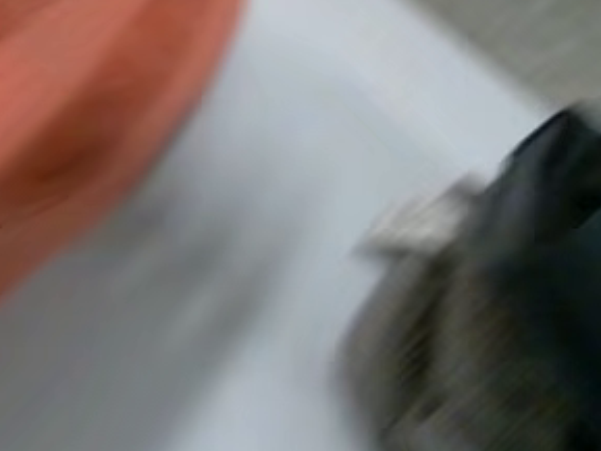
Please tell me the depth of the spot at pixel x=184, y=144 as seen from the camera. [inches]
13.0 in
Could you check which is nearer to the camera, the spot at pixel x=446, y=123 or the spot at pixel x=231, y=319?
the spot at pixel x=231, y=319
Guess how far the spot at pixel x=269, y=188 is from the lens. [inches]
13.6 in
How far is the spot at pixel x=446, y=123 away from the spot at pixel x=358, y=333, in inches?
9.4 in
In the actual world, the spot at pixel x=269, y=188 is how far from the spot at pixel x=231, y=319, in inches?
3.3 in
